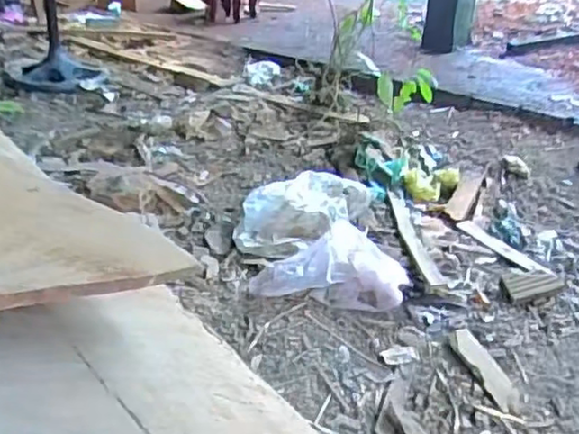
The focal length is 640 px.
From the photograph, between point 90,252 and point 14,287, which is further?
point 90,252

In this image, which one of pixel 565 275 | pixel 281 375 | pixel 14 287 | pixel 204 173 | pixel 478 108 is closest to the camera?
pixel 14 287

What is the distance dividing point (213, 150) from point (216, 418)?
1260 millimetres

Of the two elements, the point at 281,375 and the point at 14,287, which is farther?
the point at 281,375

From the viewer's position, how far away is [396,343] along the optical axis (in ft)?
3.983

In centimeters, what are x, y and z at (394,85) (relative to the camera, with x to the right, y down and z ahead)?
(33.4, -41.9, 203.6)

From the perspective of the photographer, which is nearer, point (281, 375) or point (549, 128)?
point (281, 375)

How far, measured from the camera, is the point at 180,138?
2.047 meters

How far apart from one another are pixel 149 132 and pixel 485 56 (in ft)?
4.910

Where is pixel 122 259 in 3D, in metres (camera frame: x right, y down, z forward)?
(-0.222, 0.057, 0.857)

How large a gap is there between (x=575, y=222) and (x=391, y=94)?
0.697 m

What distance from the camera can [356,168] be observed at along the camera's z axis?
1836mm

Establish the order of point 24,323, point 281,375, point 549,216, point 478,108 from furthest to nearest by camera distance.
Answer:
point 478,108, point 549,216, point 281,375, point 24,323

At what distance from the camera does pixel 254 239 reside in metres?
1.485

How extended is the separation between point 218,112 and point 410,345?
4.134 feet

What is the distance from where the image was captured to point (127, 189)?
5.408 ft

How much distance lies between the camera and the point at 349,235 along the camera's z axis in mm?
1394

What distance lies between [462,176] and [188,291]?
89.2cm

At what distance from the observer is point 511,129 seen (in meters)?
2.049

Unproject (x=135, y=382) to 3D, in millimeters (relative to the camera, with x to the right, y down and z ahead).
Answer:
(-199, 214, 831)

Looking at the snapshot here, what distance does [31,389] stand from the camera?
0.690 metres

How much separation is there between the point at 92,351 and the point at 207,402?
6.72 inches

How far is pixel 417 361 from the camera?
3.841 ft
